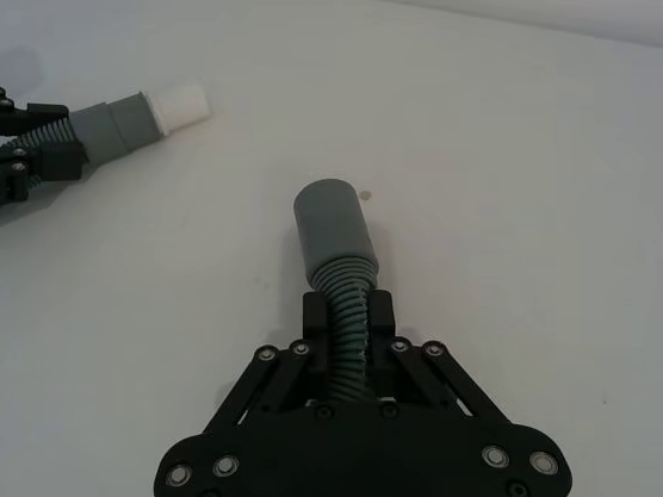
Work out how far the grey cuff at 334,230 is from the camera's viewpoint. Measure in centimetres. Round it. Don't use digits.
eighteen centimetres
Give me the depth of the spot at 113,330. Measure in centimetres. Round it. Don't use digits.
eighteen centimetres
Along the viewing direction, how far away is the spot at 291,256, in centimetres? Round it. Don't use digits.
nineteen centimetres
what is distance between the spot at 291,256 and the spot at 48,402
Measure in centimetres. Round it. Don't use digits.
ten centimetres
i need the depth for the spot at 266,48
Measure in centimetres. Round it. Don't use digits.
twenty-six centimetres
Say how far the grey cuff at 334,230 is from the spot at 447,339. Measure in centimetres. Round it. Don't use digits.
six centimetres
